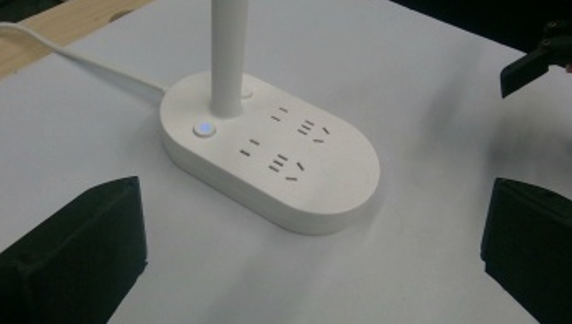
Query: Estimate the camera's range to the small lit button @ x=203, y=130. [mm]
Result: 263 millimeters
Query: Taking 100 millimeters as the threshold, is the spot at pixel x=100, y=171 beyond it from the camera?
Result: yes
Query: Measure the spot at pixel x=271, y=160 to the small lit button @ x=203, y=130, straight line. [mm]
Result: 55 millimeters
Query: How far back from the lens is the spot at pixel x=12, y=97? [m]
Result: 0.299 meters
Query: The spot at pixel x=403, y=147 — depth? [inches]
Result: 13.0 inches
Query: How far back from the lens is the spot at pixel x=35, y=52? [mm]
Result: 368 millimeters
